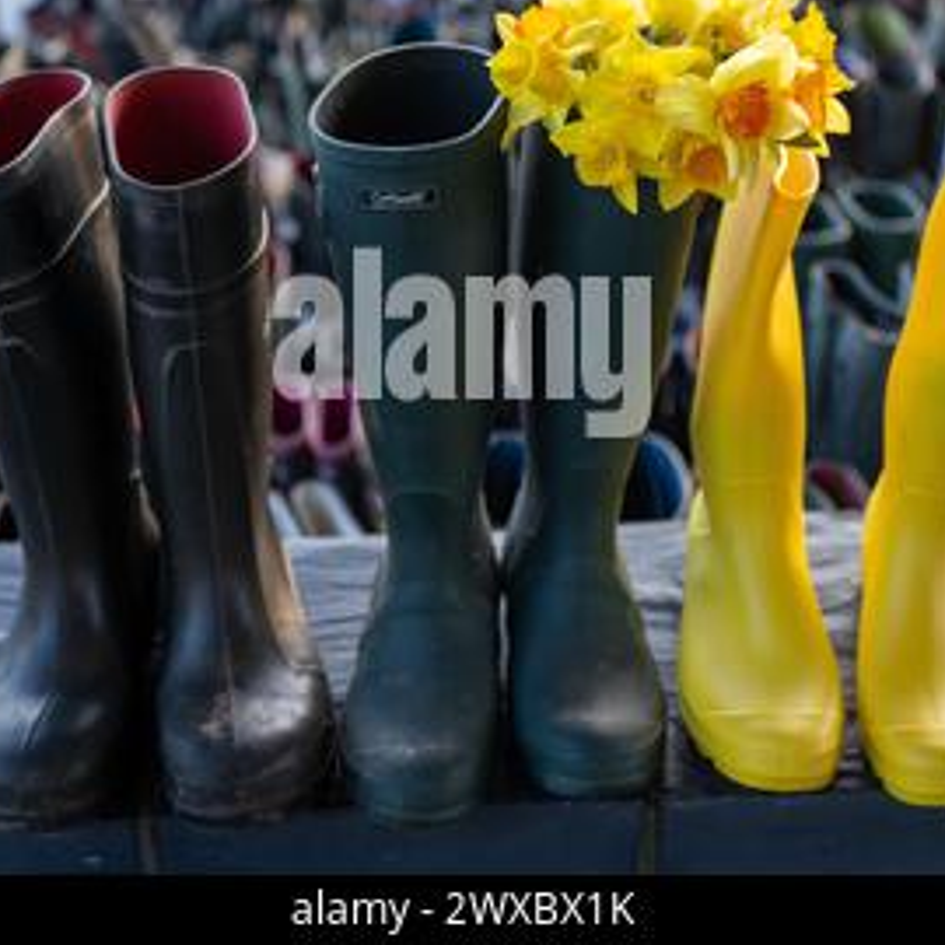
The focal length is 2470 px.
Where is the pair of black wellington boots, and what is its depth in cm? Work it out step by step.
Position in the image: (127, 453)
Edges: (78, 75), (183, 810)
Apparent size = √((183 − 78)² + (810 − 75)²) = 742 px
Physical size ≈ 40.1 cm
Depth = focal length × physical size ÷ apparent size = 2470 × 40.1 ÷ 742 = 133.5 cm
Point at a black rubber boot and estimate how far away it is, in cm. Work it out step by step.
Position in the image: (428, 442)
Edges: (414, 50), (428, 820)
Apparent size = √((428 − 414)² + (820 − 50)²) = 770 px
Physical size ≈ 41.7 cm
Depth = focal length × physical size ÷ apparent size = 2470 × 41.7 ÷ 770 = 133.8 cm
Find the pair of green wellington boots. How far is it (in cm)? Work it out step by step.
Position in the image: (439, 449)
Edges: (460, 50), (551, 792)
Apparent size = √((551 − 460)² + (792 − 50)²) = 748 px
Physical size ≈ 40.8 cm
Depth = focal length × physical size ÷ apparent size = 2470 × 40.8 ÷ 748 = 134.7 cm
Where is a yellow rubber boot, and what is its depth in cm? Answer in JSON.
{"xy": [943, 463], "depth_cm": 135.6}
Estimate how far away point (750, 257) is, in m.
1.317
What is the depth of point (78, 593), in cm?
135.4
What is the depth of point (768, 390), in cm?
136.3
